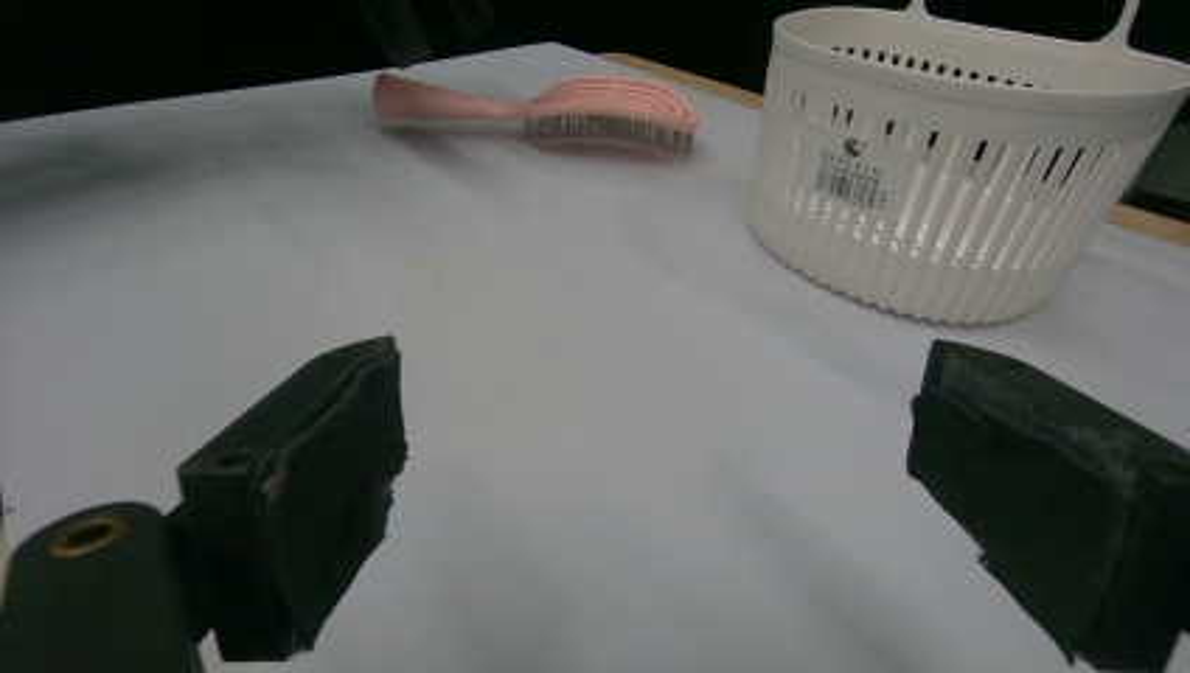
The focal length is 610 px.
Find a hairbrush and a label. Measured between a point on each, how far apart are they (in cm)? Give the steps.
Hairbrush: pixel (562, 110), depth ≈ 40.4 cm
Label: pixel (857, 169), depth ≈ 24.5 cm
Difference across the image ≈ 15.1 cm
Depth difference = 40.4 − 24.5 = 15.9 cm
Total distance = √(difference across the image² + depth difference²) = √(15.1² + 15.9²) = 21.9 cm
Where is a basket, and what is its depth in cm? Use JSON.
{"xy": [969, 169], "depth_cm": 22.7}
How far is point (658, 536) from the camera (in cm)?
17.8
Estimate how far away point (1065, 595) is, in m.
0.070
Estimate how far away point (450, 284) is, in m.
0.283
